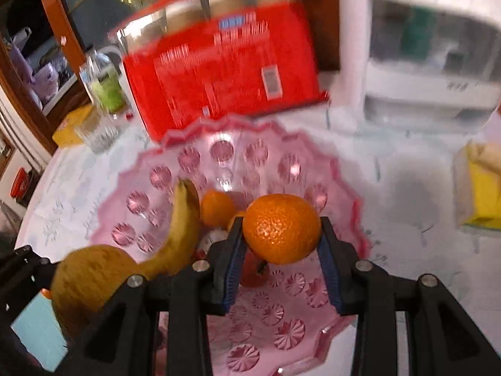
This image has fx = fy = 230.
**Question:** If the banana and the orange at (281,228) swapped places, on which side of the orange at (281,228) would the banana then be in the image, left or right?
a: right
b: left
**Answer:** a

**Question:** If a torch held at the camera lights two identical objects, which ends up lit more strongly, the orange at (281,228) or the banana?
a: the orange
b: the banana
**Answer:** a

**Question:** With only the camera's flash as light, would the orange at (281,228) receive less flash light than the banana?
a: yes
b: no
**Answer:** b

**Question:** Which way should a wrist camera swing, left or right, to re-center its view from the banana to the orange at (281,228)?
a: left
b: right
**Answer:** b

